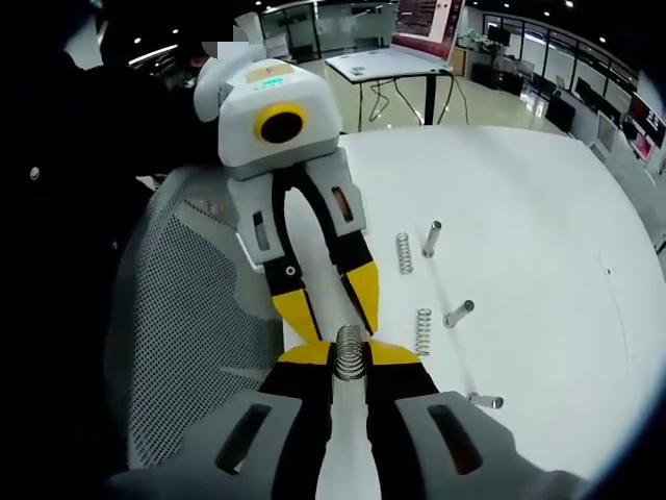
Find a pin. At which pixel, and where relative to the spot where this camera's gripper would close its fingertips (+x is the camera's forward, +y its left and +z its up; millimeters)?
(432,238), offset (110, -98, 72)

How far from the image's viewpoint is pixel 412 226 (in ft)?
0.973

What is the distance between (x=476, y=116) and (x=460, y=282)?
267.3 cm

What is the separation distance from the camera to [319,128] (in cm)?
10.9

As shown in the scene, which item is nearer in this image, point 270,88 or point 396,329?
point 270,88

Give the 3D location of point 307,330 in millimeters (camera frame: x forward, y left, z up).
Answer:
(132, 22, -53)

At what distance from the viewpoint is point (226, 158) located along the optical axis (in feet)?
0.343

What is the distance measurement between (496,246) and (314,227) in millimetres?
268

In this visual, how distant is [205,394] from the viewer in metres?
0.149

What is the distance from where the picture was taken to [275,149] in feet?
0.368

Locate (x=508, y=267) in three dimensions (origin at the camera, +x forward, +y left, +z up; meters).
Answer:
(0.237, -0.226, -0.027)

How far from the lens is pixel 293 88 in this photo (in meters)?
0.081

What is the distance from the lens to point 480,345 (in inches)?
7.59

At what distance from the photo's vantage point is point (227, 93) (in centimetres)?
8.4

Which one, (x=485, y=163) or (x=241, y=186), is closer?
(x=241, y=186)

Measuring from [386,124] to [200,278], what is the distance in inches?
78.14

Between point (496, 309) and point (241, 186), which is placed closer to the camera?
point (241, 186)

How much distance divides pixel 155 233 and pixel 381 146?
42.2 cm
